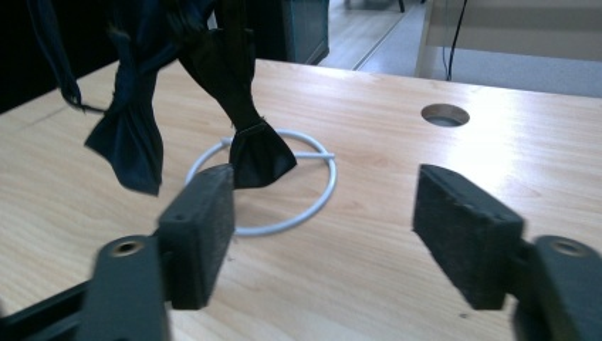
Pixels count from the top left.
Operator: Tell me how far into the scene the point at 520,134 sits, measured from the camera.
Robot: Around 301 millimeters
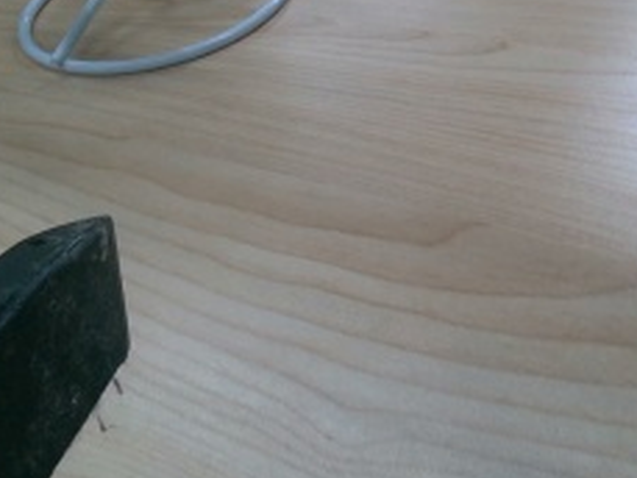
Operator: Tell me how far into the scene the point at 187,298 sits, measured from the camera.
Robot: Around 178 millimeters
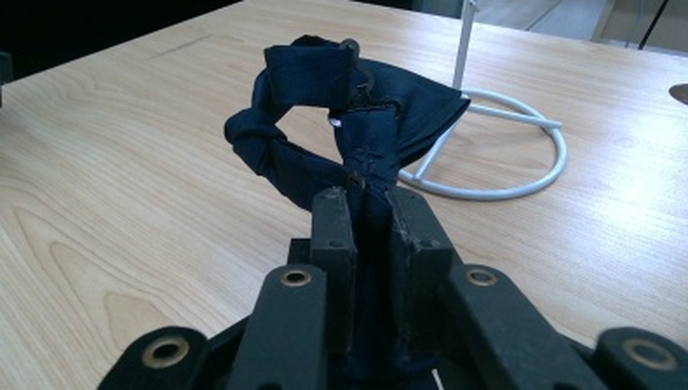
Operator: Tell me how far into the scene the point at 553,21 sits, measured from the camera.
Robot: Around 2274 millimeters
